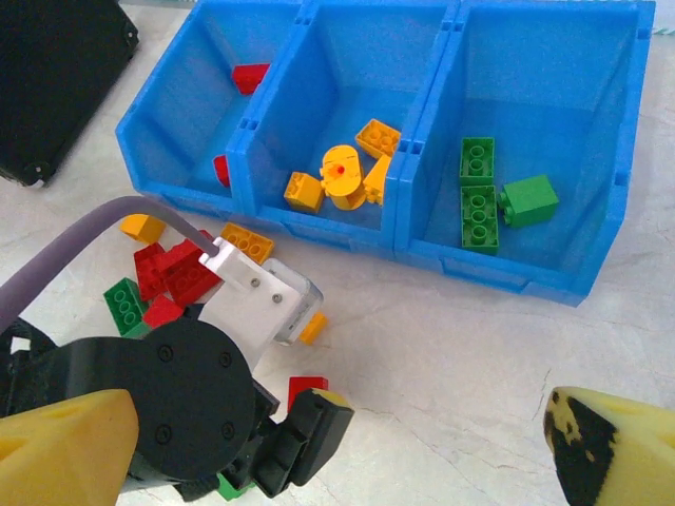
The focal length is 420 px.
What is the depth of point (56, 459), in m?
0.069
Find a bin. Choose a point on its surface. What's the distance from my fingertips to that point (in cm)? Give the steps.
Where the fingertips would meet: pixel (339, 410), depth: about 9.3 cm
Bin: pixel (496, 264), depth: about 33.1 cm
Forward = object depth - fingertip depth = 33.1 - 9.3 = 23.8 cm
Right of the fingertips: about 12.9 cm
Down from the fingertips: about -2.7 cm
Distance = sqrt(forward^2 + right^2 + down^2) = sqrt(23.8^2 + 12.9^2 + (-2.7)^2) = 27.2 cm
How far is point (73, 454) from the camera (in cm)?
7.3
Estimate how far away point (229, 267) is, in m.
0.243
